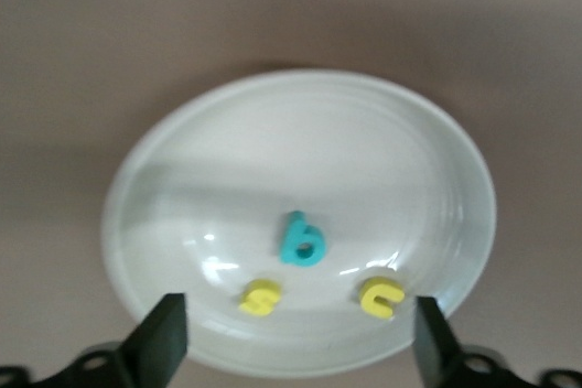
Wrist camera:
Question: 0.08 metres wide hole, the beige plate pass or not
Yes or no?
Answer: No.

